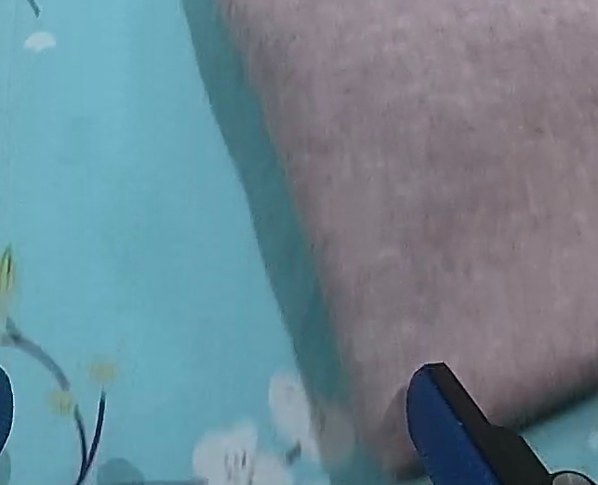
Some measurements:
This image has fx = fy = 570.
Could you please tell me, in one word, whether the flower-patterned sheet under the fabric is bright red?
No, blue.
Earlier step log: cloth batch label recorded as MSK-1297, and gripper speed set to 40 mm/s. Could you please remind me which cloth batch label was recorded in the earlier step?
The recorded cloth batch label was MSK-1297.
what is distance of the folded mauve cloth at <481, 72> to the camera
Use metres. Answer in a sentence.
In camera coordinates, the folded mauve cloth at <481, 72> has a depth of 0.16 m.
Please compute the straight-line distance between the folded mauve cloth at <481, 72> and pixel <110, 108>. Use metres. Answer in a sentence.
Going straight from the folded mauve cloth at <481, 72> to pixel <110, 108> covers 0.12 m.
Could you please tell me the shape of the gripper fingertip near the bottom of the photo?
It is elongated with a rounded tip.
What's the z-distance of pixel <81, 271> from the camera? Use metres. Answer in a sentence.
The camera depth at pixel <81, 271> is 0.16 m.
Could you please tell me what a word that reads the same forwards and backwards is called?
A palindrome
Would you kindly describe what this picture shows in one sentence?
A pinkish-mauve piece of fabric lies on a light blue floral sheet, with parts of a blue and black gripper visible at the edges.
